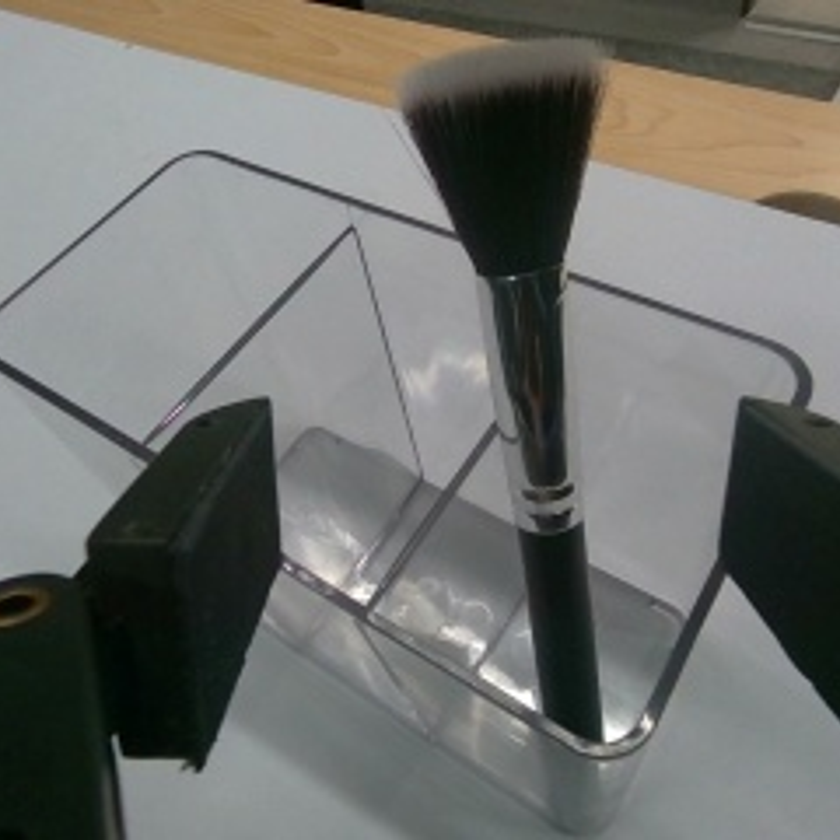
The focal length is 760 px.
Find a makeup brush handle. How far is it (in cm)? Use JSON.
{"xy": [554, 554], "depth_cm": 13.3}
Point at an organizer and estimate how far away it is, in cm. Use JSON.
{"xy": [246, 288], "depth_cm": 18.2}
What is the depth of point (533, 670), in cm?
18.5
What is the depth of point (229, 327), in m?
0.18
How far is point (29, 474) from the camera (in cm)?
24.5
